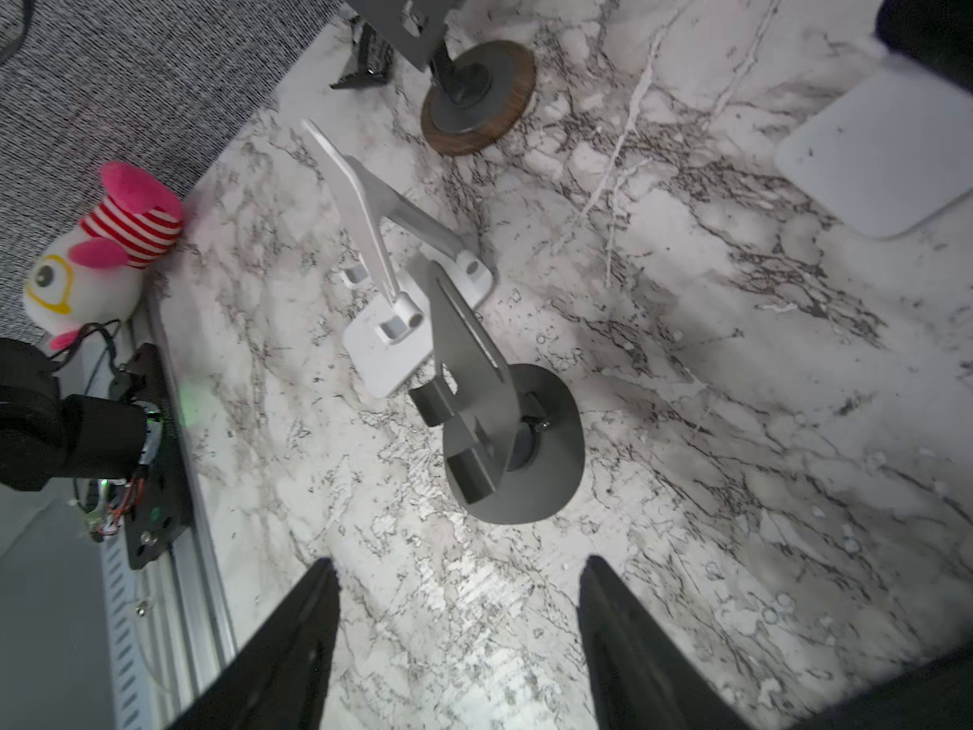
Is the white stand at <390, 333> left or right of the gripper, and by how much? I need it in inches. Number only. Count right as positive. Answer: -1.4
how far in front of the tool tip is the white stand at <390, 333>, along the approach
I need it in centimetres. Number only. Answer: 15.5
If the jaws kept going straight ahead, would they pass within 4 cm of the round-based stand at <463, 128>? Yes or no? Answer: no
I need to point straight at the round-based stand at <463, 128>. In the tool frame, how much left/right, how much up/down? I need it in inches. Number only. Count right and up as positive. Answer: 0.4, 3.5
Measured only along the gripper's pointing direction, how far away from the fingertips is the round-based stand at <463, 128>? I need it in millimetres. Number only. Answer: 280
